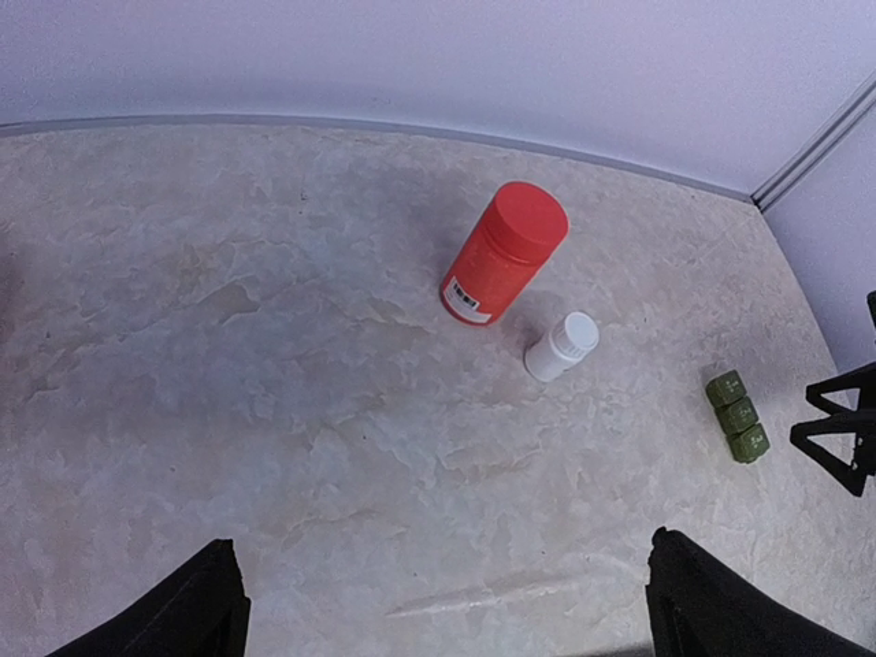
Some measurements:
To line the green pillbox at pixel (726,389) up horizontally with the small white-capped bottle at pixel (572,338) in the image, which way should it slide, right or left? left
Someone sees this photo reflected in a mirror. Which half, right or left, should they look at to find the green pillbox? left
